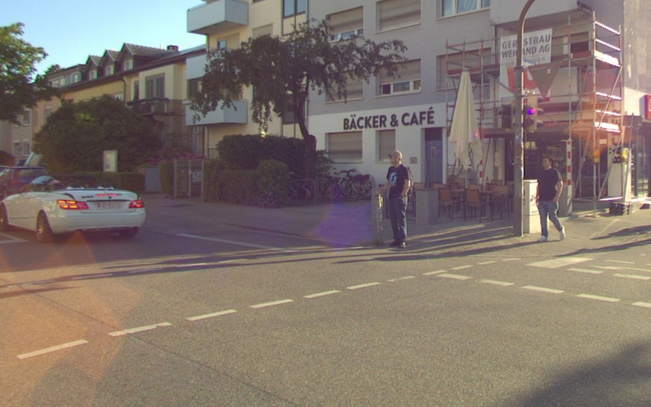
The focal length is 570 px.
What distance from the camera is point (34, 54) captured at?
34.3m

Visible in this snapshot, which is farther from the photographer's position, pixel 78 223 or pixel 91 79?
pixel 91 79

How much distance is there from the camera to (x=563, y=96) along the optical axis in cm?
1708

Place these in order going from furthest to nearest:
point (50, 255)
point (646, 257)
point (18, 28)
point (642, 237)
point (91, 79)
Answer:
point (91, 79)
point (18, 28)
point (642, 237)
point (50, 255)
point (646, 257)

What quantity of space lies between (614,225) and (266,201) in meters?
10.8

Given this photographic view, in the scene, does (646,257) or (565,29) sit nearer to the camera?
(646,257)

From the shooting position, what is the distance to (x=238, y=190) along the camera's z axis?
20560mm

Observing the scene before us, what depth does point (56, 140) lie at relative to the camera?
3211cm

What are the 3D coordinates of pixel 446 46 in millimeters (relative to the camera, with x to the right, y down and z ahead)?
(4771, -6041, 21952)

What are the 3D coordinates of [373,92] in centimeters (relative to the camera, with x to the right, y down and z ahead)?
(218, -483, 2518)

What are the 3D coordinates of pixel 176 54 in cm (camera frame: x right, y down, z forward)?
(-1038, -1026, 4161)

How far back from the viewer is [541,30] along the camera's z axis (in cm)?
1624

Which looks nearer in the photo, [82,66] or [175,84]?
[175,84]

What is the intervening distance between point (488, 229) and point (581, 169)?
7.49m

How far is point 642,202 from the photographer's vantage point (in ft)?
58.8

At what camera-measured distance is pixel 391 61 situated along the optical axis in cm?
2014

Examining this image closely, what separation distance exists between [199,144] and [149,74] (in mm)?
7468

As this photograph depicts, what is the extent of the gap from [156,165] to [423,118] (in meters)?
14.3

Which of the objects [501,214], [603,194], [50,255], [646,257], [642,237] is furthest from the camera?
[603,194]

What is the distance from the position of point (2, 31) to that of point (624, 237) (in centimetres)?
3402

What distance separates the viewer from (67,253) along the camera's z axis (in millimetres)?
10195

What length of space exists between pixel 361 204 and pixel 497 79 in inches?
247

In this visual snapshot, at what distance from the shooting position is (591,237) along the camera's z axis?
12.0 meters
